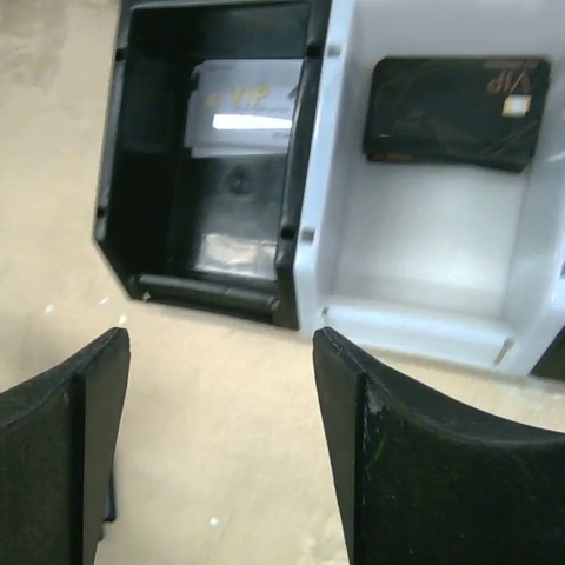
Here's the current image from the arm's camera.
Operator: After a horizontal flip (left swapped with right), which half of the image would the black card at x=458, y=112 be in, right or left?
Robot: left
Operator: Looking at a see-through print of this image from behind, is the black card at x=458, y=112 to the left or right of the silver card at x=244, y=104?
Robot: left
